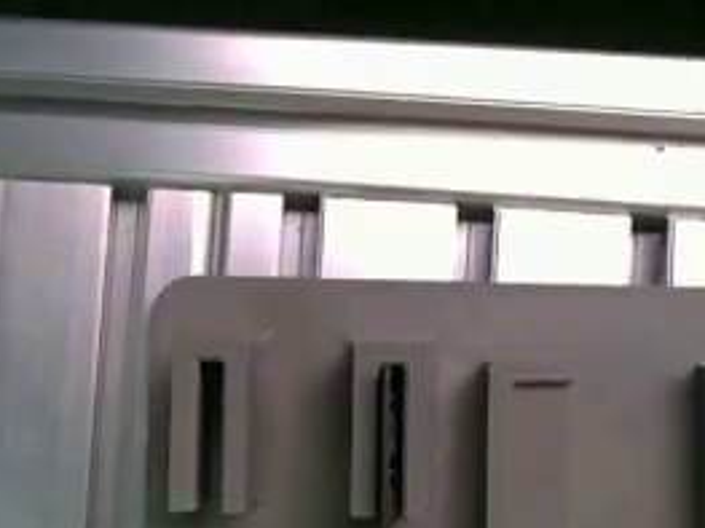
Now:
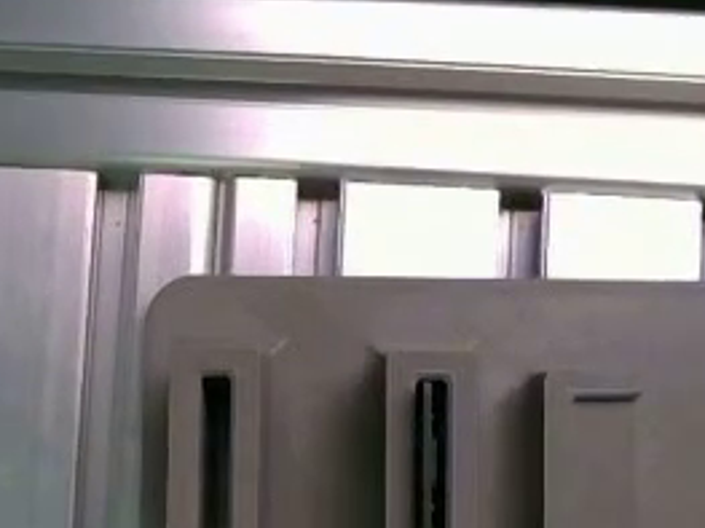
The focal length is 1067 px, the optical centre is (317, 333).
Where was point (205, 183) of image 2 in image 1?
[204, 197]
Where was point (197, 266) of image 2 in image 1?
[196, 268]
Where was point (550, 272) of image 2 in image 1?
[499, 276]
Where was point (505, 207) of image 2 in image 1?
[463, 220]
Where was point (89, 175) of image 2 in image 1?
[105, 189]
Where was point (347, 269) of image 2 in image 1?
[325, 272]
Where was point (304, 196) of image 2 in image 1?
[289, 209]
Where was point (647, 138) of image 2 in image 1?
[584, 161]
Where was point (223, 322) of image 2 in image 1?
[218, 316]
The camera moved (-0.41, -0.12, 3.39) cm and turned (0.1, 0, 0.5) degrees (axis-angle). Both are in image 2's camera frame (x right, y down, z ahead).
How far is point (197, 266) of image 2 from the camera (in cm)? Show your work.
Same point in image 1: (196, 268)
Lens distortion: small
With the camera's turn undone = (196, 268) rotated by (-0.1, 0, -0.5) degrees = (195, 271)
Disparity in y = 271 − 266 = 5 px, too small to triangulate
Depth ≈ 20.5 cm
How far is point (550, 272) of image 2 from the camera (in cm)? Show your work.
Same point in image 1: (499, 276)
Lens distortion: small
With the camera's turn undone = (499, 276) rotated by (-0.1, 0, -0.5) degrees = (498, 276)
Disparity in x = 498 − 550 = -52 px
Pixels from centre = 498 − 317 = 181 px
Depth = (focal length × move right − pixels from centre × move ahead) ÷ disparity = (1067 × (-0.41) − 181 × 3.39) ÷ (-52) = (-437.47 − 613.59) ÷ (-52) = -1051.06 ÷ (-52) = 20.2 cm
